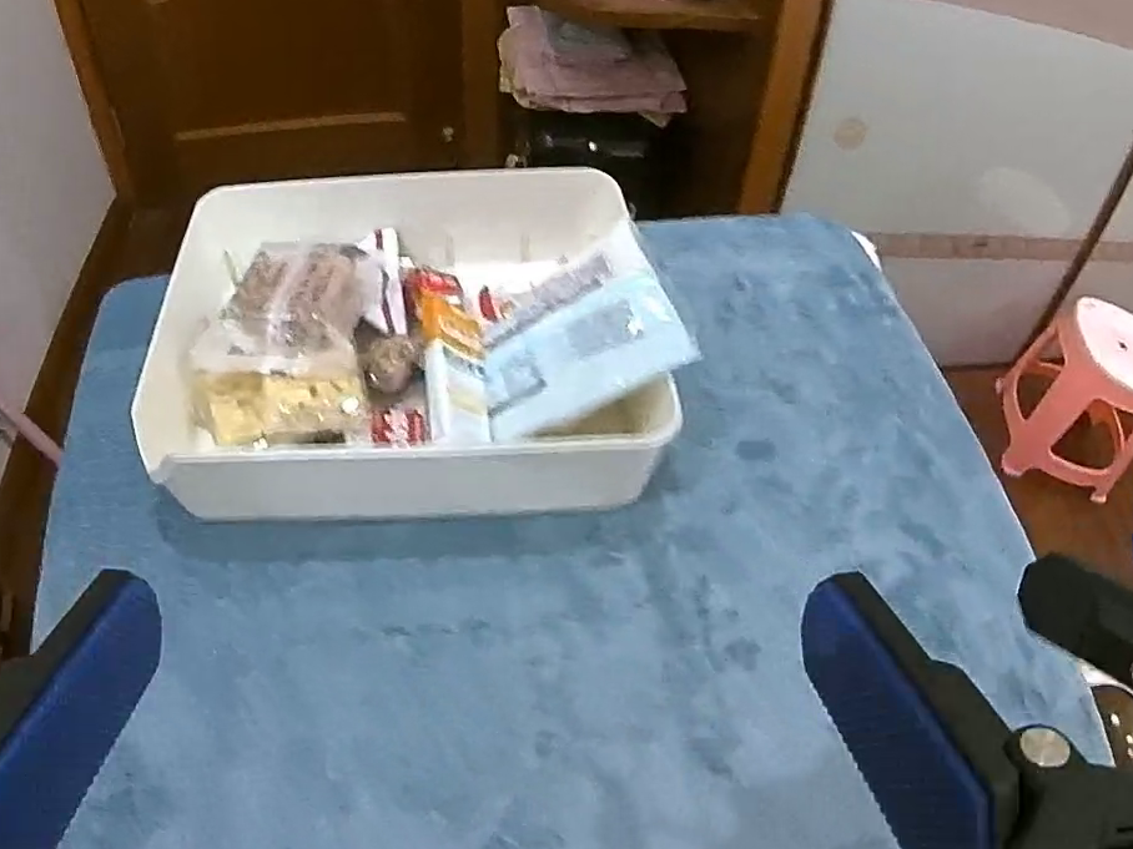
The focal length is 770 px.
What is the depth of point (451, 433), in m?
0.436
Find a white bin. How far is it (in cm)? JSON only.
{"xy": [481, 222], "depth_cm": 58.4}
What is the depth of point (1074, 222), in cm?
108.6
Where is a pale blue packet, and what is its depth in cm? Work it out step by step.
Pixel: (619, 334)
Opposite edges: (486, 392), (676, 314)
Size in pixels = √((676 - 486)² + (392 - 314)²) = 205 px
Physical size ≈ 12.4 cm
Distance from the camera = focal length · physical size / size in pixels = 770 · 12.4 / 205 = 46.6 cm
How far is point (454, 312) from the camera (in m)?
0.484
